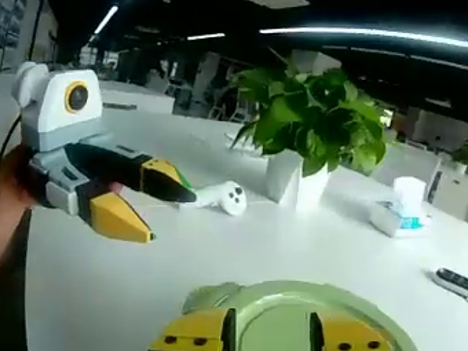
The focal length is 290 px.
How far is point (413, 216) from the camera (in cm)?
62.5
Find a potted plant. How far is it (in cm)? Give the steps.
Pixel: (315, 124)
Opposite edges: (261, 149), (358, 89)
Size in pixels = √((358 − 261)² + (149 − 89)²) = 114 px
True size ≈ 22.8 cm
Distance = focal length × true size ÷ size in pixels = 290 × 22.8 ÷ 114 = 58.0 cm
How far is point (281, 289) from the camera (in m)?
0.234
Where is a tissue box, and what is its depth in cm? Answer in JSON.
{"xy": [398, 226], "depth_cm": 60.5}
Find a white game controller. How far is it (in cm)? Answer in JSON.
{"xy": [227, 196], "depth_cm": 52.6}
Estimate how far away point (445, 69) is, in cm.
476.2
